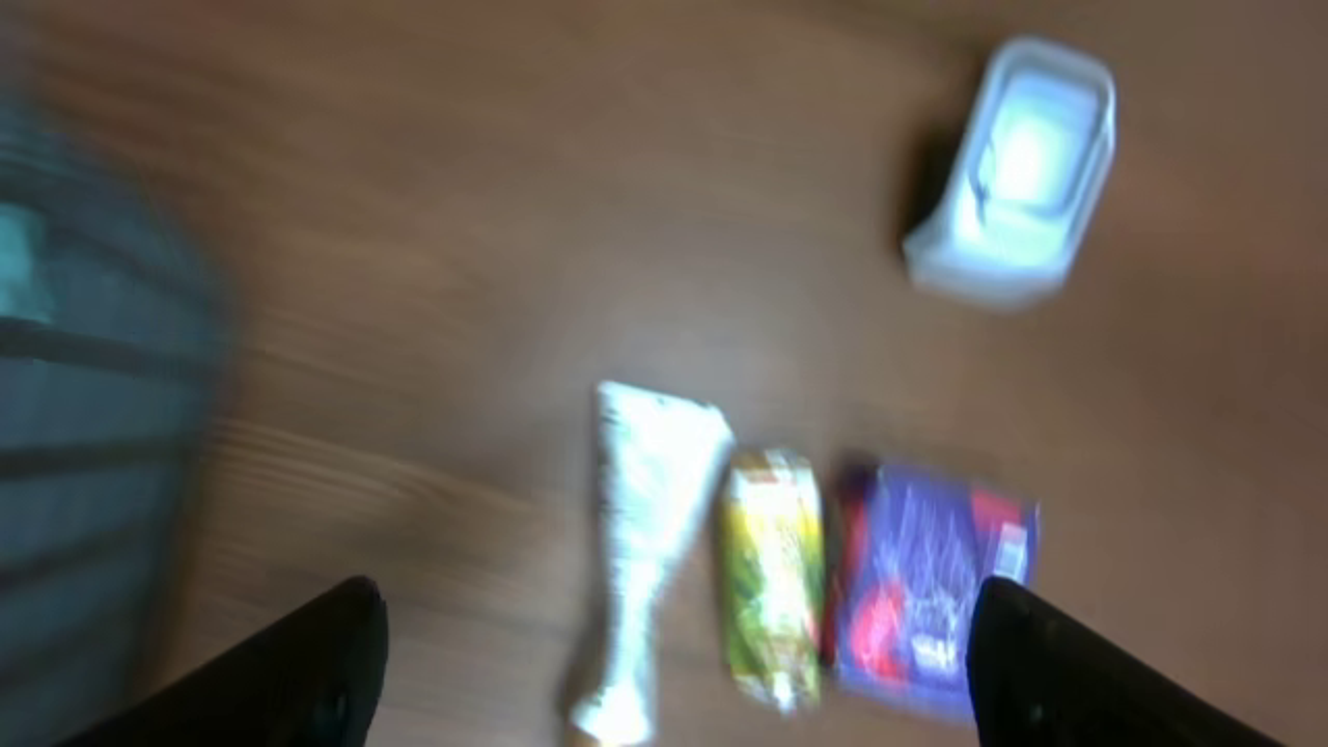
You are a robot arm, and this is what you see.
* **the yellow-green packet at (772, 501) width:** 0.056m
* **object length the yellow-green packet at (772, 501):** 0.148m
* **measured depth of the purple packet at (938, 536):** 0.387m
